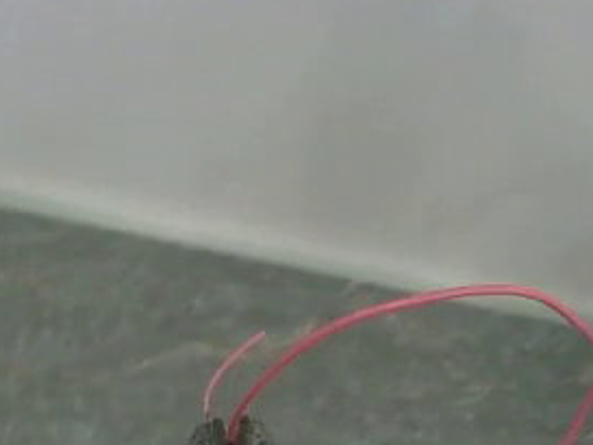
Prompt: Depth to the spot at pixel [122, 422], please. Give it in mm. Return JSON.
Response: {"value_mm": 662}

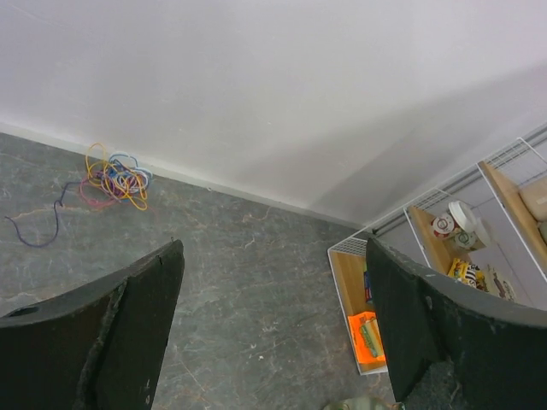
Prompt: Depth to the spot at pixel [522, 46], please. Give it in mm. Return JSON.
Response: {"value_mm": 599}

